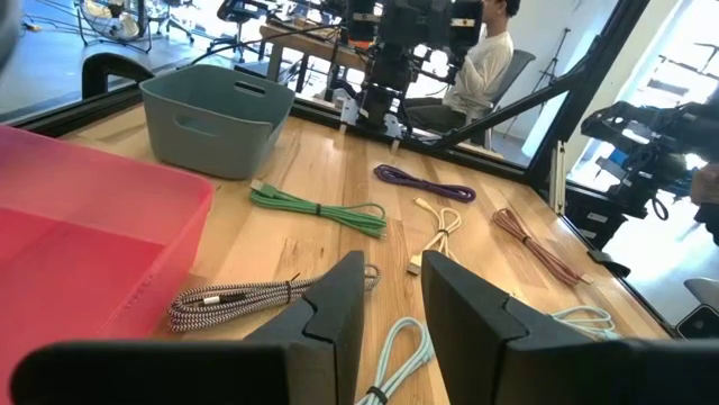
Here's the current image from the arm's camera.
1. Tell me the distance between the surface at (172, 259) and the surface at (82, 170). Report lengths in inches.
About 4.4 in.
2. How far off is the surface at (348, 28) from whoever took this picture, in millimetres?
509 mm.
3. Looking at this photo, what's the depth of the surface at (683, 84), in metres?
Maybe 3.881 m.
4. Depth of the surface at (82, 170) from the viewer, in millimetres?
Close to 258 mm.
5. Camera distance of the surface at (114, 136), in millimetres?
Its depth is about 432 mm.
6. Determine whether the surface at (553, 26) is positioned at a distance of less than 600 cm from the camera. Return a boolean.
True
